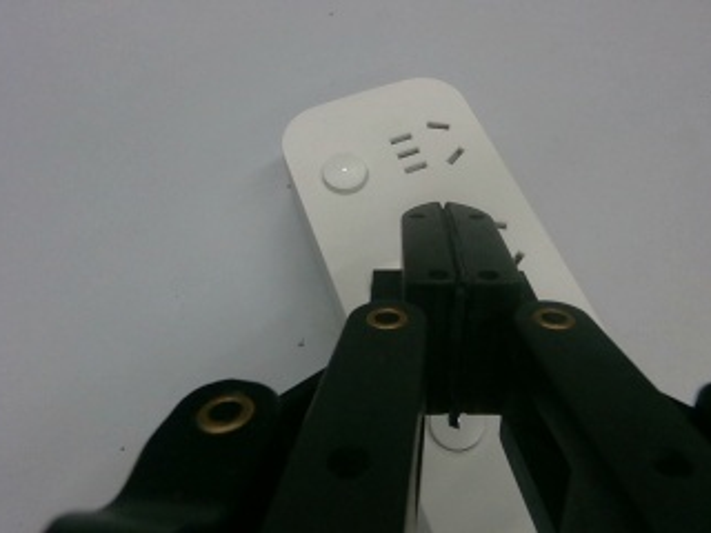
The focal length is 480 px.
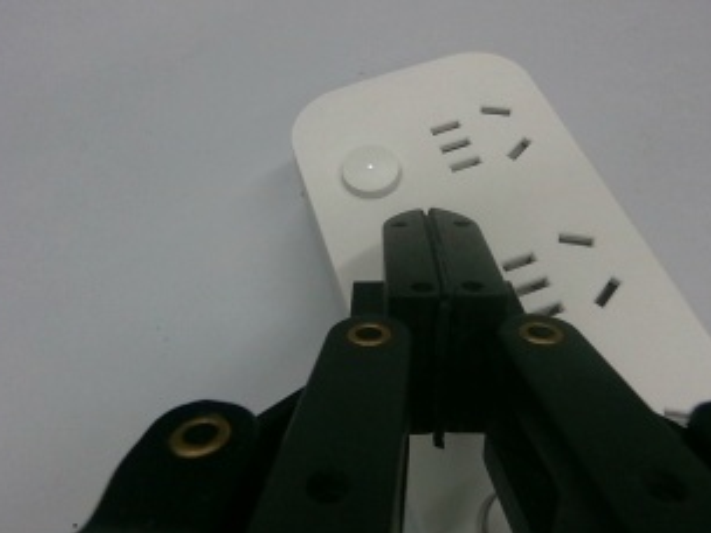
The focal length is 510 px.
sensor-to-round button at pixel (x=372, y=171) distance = 12.6 cm
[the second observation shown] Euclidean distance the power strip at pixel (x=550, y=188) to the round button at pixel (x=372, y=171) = 4.3 cm
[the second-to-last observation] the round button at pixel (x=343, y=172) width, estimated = 1.4 cm
